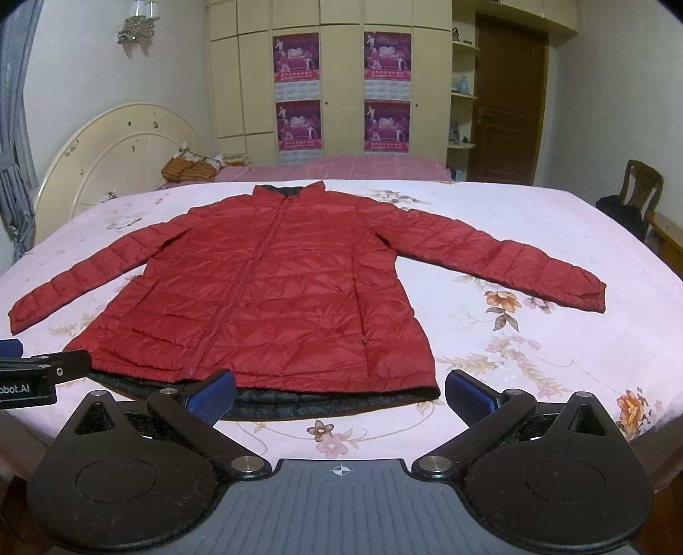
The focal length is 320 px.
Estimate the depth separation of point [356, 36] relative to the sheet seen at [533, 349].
1.57 metres.
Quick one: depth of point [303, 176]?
1.79 metres.
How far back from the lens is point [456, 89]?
2.36 metres.
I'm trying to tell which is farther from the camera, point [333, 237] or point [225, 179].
Point [225, 179].
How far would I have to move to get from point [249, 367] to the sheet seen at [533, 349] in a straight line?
0.32 metres.
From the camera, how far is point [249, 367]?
0.30 metres.
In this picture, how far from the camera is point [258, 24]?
1.82 metres.
